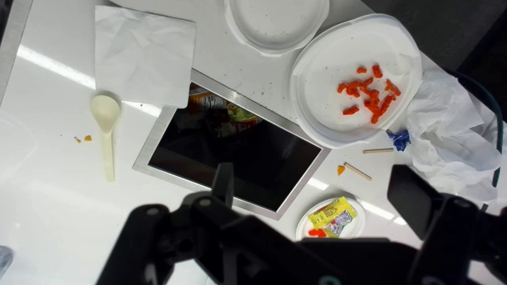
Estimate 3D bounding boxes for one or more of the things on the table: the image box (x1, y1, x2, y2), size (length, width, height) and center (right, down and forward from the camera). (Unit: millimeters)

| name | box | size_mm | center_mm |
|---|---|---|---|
| white plate | [290, 14, 422, 148] | [210, 197, 30] | [162, -91, 456] |

